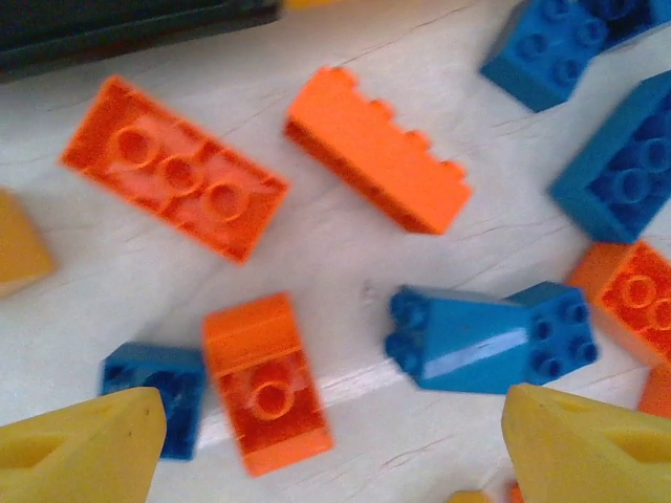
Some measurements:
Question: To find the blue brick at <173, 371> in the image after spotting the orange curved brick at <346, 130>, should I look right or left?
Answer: left

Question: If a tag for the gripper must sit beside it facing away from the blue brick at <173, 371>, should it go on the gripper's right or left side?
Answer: right

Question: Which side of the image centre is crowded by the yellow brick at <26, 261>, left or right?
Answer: left

